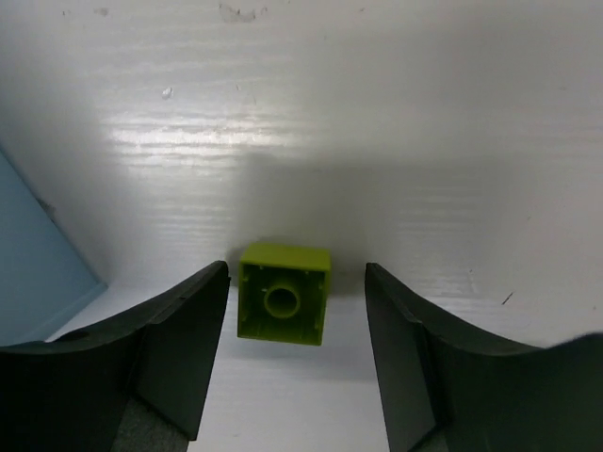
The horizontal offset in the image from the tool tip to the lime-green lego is 0.4 centimeters left.
